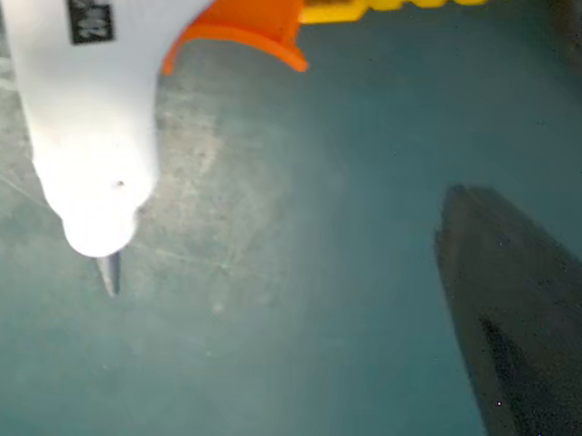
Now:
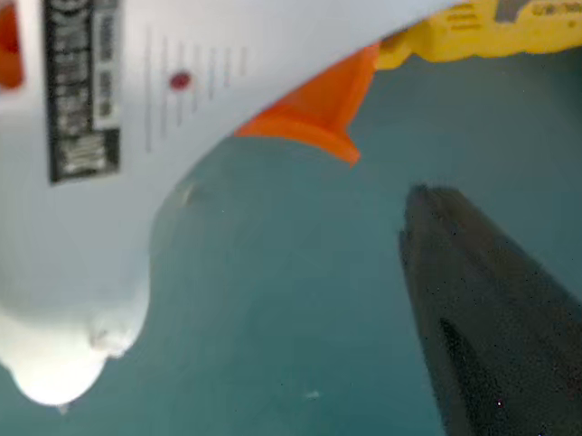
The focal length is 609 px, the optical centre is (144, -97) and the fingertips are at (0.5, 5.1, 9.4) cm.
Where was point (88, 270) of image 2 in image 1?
[105, 122]
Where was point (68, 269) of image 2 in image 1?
[91, 118]
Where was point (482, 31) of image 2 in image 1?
out of view
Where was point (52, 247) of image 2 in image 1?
[79, 98]
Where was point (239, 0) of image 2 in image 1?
out of view
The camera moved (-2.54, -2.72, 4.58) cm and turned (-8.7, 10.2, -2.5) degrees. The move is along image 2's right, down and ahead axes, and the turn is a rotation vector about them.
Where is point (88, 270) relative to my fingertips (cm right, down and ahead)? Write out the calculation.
Match in image 1: (105, 122)
Lens distortion: small
Corrected for the turn = (105, 122) rotated by (8.7, -10.2, 2.5) degrees = (-10, 22)
Shift in y = 22 - 270 = -248 px
Pixels from centre = 22 - (-97) = 119 px
Depth = (focal length × move down - pixels from centre × move ahead) / shift = (609 × (-2.72) - 119 × 4.58) / (-248) = (-1656.48 - 545.02) / (-248) = -2201.5 / (-248) = 8.9 cm
Right of the camera ≈ -0.8 cm
Down from the camera ≈ 5.0 cm
Offset = (right, down, depth) - fingertips = (-0.8, 5.0, 8.9) - (0.5, 5.1, 9.4) = (-1.3, -0.1, -0.5) cm
If I closed now, would that point be between the fingertips? yes
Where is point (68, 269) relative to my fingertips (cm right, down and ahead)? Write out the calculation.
Match in image 1: (91, 118)
Lens distortion: small
Corrected for the turn = (91, 118) rotated by (8.7, -10.2, 2.5) degrees = (-24, 19)
Shift in y = 19 - 269 = -250 px
Pixels from centre = 19 - (-97) = 116 px
Depth = (focal length × move down - pixels from centre × move ahead) / shift = (609 × (-2.72) - 116 × 4.58) / (-250) = (-1656.48 - 531.28) / (-250) = -2187.76 / (-250) = 8.8 cm
Right of the camera ≈ -1.1 cm
Down from the camera ≈ 4.9 cm
Offset = (right, down, depth) - fingertips = (-1.1, 4.9, 8.8) - (0.5, 5.1, 9.4) = (-1.6, -0.2, -0.6) cm
If I closed now, would that point be between the fingertips? yes
